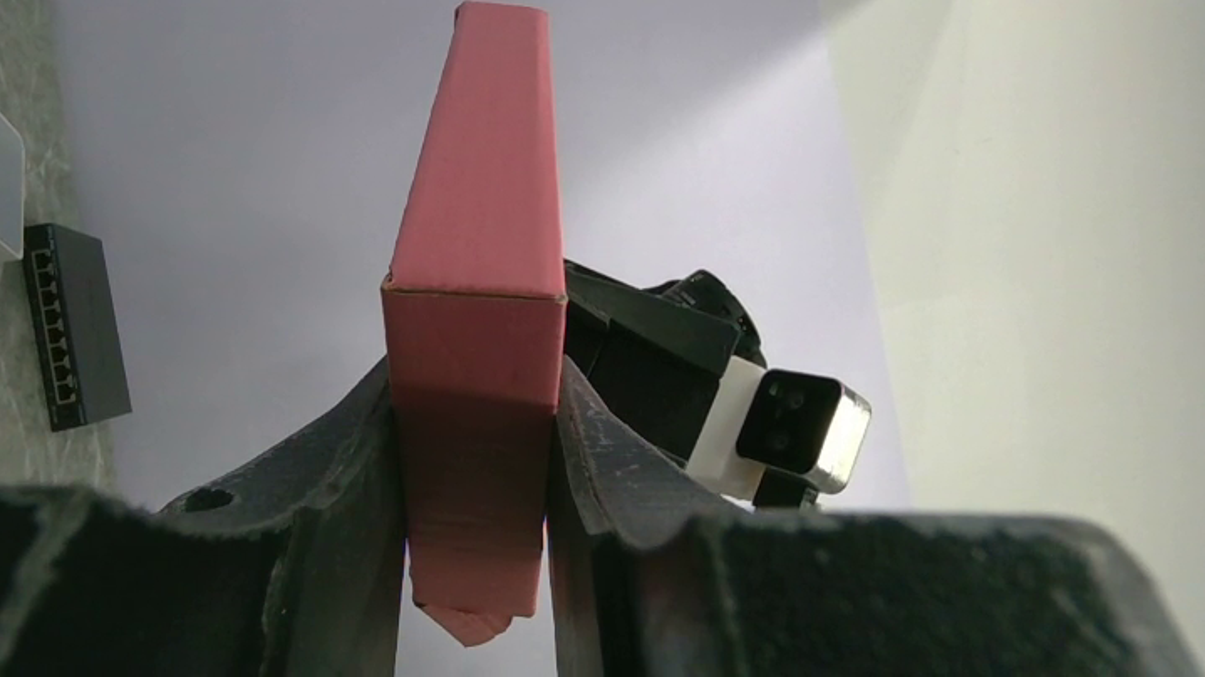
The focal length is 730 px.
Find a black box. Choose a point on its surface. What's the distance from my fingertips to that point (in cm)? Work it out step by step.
Where the fingertips would meet: pixel (484, 364), depth ~ 14.9 cm
Black box: pixel (64, 262), depth ~ 56.6 cm
Forward = object depth - fingertip depth = 56.6 - 14.9 = 41.7 cm
Right of the fingertips ~ -34.9 cm
Down from the fingertips ~ -3.1 cm
Distance = sqrt(forward**2 + right**2 + down**2) = sqrt(41.7**2 + (-34.9)**2 + (-3.1)**2) = 54.5 cm
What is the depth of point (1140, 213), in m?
1.044
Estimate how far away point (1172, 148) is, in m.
1.054
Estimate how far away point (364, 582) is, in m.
0.084
